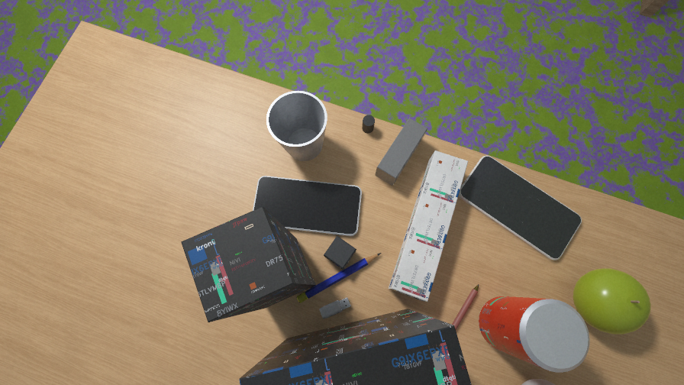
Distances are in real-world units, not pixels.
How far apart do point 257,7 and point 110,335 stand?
1.480m

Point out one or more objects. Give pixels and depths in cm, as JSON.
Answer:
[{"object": "box", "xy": [246, 265], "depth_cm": 28.6}, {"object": "pencil", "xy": [335, 278], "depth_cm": 47.3}, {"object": "phone", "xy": [311, 205], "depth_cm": 49.9}]

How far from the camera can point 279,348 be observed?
1.223 feet

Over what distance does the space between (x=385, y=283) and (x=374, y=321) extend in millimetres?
72

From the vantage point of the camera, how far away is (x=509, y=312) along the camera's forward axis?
0.386 m

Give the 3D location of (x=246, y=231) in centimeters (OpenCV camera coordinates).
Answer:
(-7.6, 3.1, 29.2)

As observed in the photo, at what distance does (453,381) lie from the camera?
10.01 inches

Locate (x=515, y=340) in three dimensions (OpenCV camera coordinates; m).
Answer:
(0.171, 0.146, 0.362)

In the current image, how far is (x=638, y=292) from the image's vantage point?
408mm

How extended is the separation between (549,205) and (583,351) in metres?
0.206

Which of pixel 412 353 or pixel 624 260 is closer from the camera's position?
pixel 412 353

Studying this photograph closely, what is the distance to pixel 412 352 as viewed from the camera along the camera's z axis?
259mm

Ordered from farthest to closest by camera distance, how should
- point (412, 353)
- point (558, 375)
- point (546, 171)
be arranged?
point (546, 171), point (558, 375), point (412, 353)

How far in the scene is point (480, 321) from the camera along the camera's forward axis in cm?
45.6

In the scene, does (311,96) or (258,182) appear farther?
(258,182)

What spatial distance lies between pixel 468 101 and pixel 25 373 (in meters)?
1.460

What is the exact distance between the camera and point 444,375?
0.255m

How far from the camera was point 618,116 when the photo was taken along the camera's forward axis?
1.425 m
